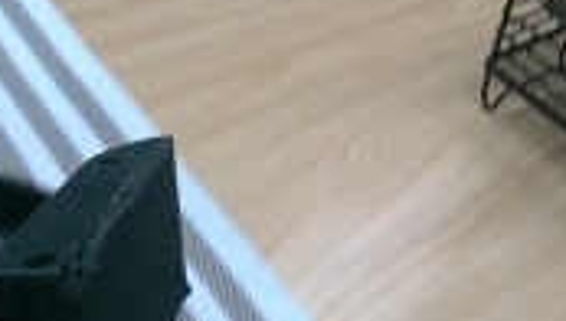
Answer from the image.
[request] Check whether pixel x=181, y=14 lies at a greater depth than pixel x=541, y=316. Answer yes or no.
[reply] Yes
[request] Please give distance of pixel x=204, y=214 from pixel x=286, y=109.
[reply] ~8.1 cm
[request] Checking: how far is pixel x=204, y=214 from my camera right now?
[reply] About 31.5 cm from the camera.
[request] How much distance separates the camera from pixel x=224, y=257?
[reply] I'd estimate 29.7 cm.
